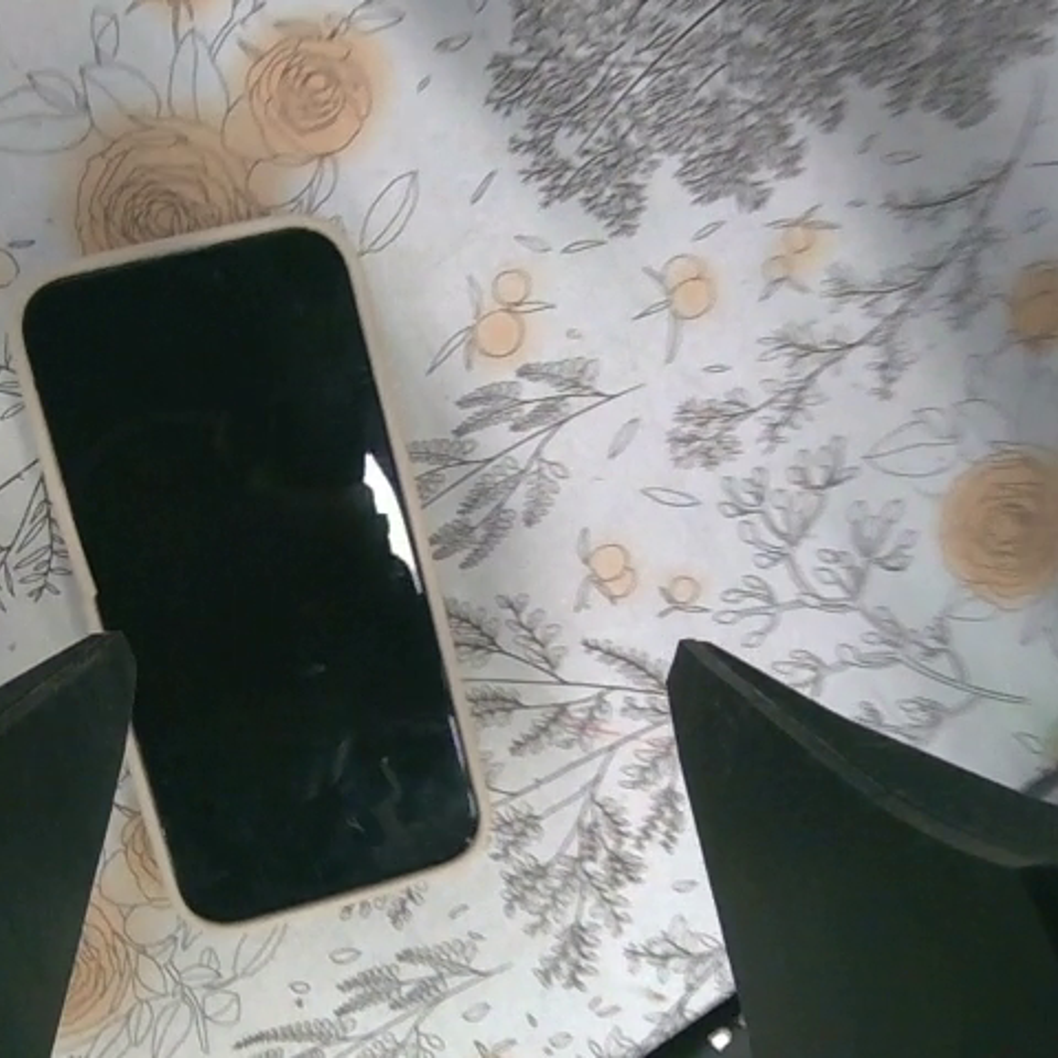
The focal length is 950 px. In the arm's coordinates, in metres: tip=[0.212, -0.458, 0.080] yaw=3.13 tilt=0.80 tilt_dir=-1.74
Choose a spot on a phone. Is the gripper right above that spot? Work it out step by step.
Phone: at (247, 541)
Spot straight below the gripper: (365, 601)
Error right in the image: about -0.025 m
Error up in the image: about 0.014 m
Image right, in the arm's axes = (cos(yaw), sin(yaw)) = (cos(3.13), sin(3.13)) = (-1.000, 0.012)
Image up, in the arm's axes = (-sin(yaw), cos(yaw)) = (-0.012, -1.000)
Move = error right * image right + error up * image up = -0.025 * (-1.000, 0.012) + 0.014 * (-0.012, -1.000) = (0.025, -0.014) m
Target = tip + move = (0.212, -0.458) + (0.025, -0.014) = (0.237, -0.472) m
Distance to move = sqrt(0.025^2 + (-0.014)^2) = 0.029 m
Lined up (within 0.02 m)? 0.029 >= 0.02, so no
